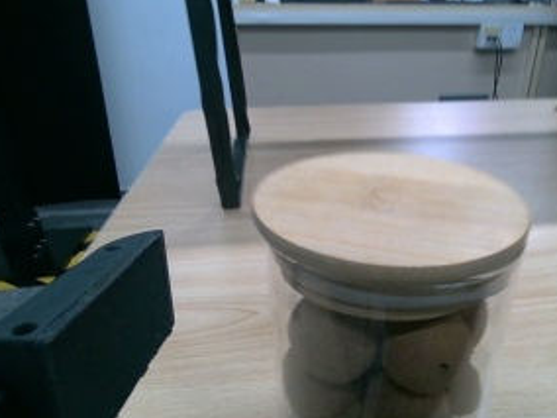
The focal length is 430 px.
Please tell me the depth of the spot at pixel (283, 30) as seen from the camera. Answer in metres. Number only.

1.59

What's the depth of the spot at pixel (61, 159) in this frame? Answer in metres. Number only.

1.57

Which is at less depth: the spot at pixel (412, 116) or the spot at pixel (442, 10)?

spot at pixel (412, 116)

Along the viewing direction, how far away is the spot at pixel (277, 89)? Answer in metres. Number only.

1.68

Could you work out the distance between the spot at pixel (412, 116) and the spot at pixel (318, 4)? Answer in metres. Number only.

1.21

What's the 3D distance the spot at pixel (532, 26) to the spot at pixel (283, 30)? Answer in metres. Number only.

0.98

